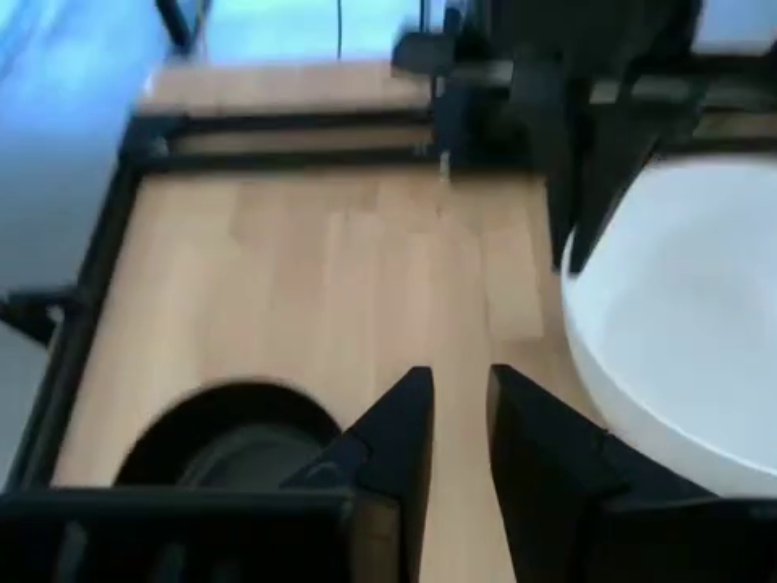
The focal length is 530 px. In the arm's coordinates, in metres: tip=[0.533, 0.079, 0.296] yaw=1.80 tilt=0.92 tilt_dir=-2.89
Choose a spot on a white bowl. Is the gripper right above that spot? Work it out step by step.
White bowl: pixel (743, 298)
Spot straight below the gripper: (447, 558)
Error right in the picture ≈ 0.187 m
Error up in the picture ≈ 0.129 m
Picture right, in the arm's axes = (cos(yaw), sin(yaw)) = (cos(1.80), sin(1.80)) = (-0.227, 0.974)
Picture up, in the arm's axes = (-sin(yaw), cos(yaw)) = (-0.974, -0.227)
Move = error right × picture right + error up × picture up = 0.187 × (-0.227, 0.974) + 0.129 × (-0.974, -0.227) = (-0.168, 0.153) m
Goal = tip + move = (0.533, 0.079) + (-0.168, 0.153) = (0.365, 0.232) m
Length of the move = √((-0.168)² + 0.153²) = 0.227 m
Lined up (within 0.02 m)? 0.227 ≥ 0.02, so no
